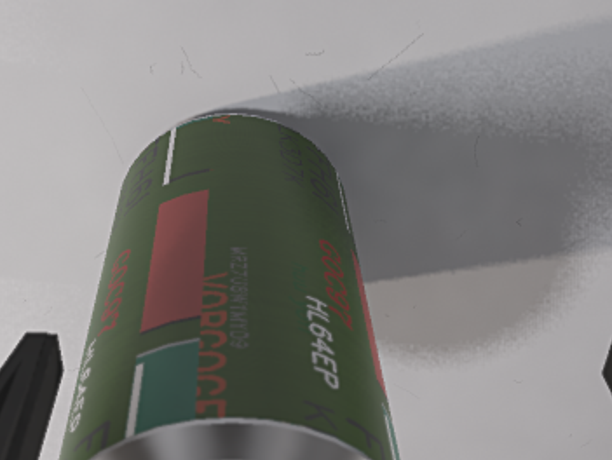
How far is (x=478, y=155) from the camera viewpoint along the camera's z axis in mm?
242

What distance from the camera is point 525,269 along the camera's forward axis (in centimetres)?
26.5

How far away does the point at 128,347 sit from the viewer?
0.152m

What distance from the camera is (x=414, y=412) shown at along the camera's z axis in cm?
29.6

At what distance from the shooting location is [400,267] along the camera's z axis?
26.2 centimetres

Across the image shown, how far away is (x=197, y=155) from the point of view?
0.207 m

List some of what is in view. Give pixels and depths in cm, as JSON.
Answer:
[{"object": "can", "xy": [229, 412], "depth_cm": 13.1}]

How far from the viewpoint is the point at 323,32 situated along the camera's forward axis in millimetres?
219

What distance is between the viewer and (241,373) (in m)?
0.139
